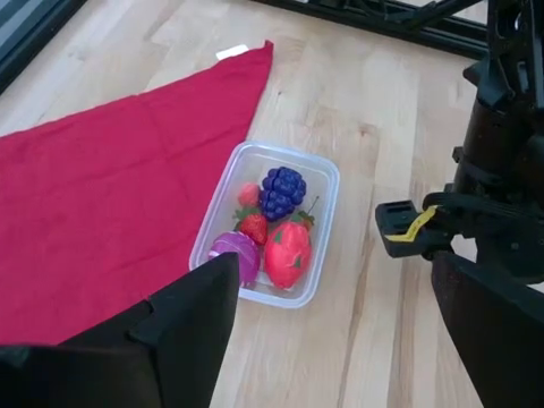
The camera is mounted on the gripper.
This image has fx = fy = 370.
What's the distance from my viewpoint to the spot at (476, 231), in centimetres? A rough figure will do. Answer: The spot at (476, 231) sits about 28 centimetres away.
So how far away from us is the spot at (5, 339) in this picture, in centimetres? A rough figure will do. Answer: Around 35 centimetres.
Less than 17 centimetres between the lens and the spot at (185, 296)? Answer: yes
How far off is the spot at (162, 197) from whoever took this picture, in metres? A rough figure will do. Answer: Roughly 0.43 metres from the viewpoint.
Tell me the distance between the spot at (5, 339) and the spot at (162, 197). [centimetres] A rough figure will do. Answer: They're about 19 centimetres apart.
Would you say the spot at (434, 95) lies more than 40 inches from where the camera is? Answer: no
